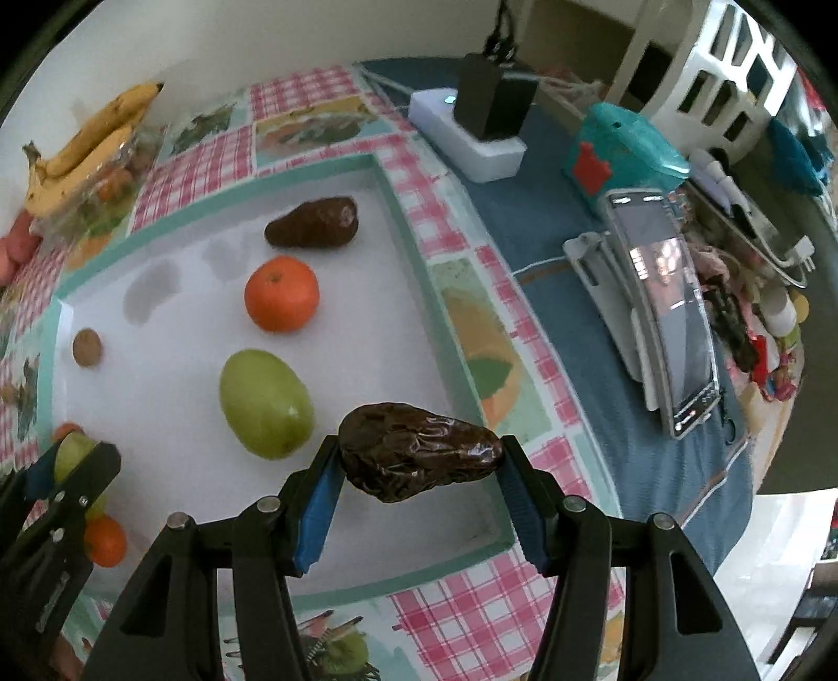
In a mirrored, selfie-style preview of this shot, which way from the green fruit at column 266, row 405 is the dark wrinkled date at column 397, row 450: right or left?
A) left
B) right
A) left
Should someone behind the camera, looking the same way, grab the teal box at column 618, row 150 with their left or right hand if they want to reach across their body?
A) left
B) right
A) left
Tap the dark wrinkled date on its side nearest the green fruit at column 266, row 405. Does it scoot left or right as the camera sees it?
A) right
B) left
A) right
